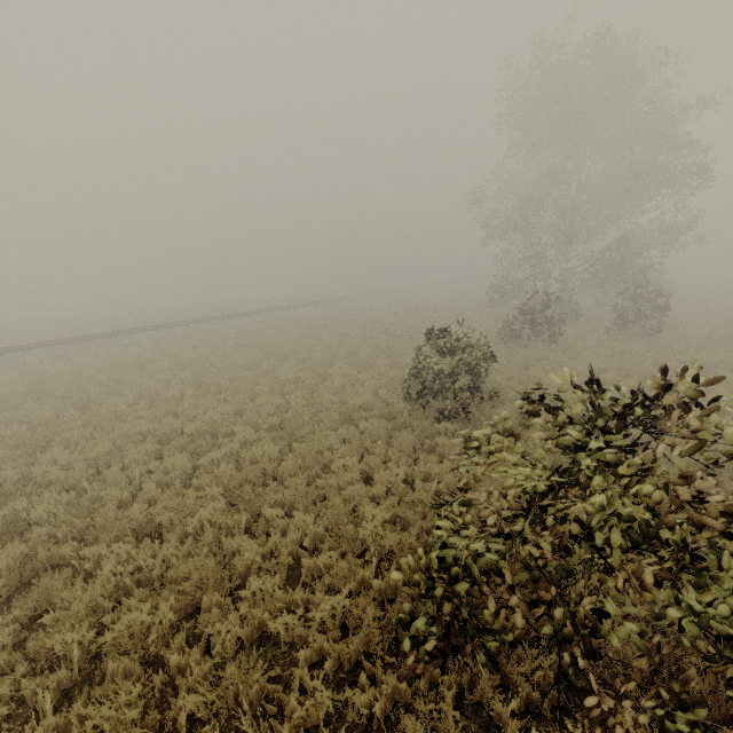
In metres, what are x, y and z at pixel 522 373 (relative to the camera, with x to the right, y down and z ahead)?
(6.36, 0.30, 14.91)

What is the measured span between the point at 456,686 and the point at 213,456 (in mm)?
6735

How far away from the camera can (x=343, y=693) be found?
430 cm

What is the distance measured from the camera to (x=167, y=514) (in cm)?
677

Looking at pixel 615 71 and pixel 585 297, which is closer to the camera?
pixel 615 71

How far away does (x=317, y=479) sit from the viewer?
805cm

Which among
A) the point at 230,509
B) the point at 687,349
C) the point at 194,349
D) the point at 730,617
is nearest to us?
the point at 730,617

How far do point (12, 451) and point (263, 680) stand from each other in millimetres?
10026

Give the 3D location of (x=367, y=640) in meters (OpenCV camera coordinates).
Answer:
(0.01, 3.51, 4.69)

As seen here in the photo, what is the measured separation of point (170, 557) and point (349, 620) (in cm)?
300

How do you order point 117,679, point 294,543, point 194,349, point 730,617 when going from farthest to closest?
1. point 194,349
2. point 294,543
3. point 117,679
4. point 730,617

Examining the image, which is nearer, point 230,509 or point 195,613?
point 195,613

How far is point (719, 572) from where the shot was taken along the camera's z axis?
290 cm

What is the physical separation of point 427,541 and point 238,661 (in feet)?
10.8

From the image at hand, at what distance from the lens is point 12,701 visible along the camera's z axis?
436 cm

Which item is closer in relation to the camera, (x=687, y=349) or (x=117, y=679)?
(x=117, y=679)

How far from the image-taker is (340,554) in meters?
6.34

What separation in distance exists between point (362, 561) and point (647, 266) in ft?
90.4

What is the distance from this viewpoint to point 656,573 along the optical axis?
2.77 metres

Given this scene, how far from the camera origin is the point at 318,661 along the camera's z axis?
184 inches

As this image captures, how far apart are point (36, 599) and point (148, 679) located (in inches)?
91.2

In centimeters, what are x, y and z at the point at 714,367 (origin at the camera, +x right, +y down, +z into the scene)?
(1348, 2, 1421)

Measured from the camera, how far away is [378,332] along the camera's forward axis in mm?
23797
